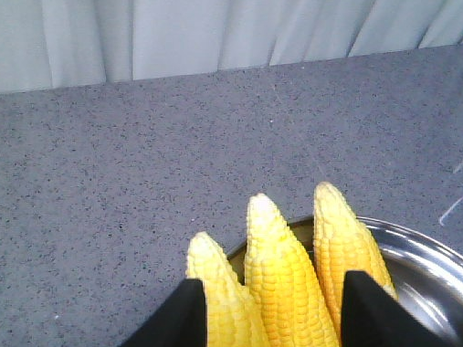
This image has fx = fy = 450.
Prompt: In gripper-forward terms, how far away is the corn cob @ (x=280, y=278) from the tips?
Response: 11.0cm

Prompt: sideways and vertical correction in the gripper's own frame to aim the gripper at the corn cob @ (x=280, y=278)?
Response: right by 0.7cm, then down by 6.3cm

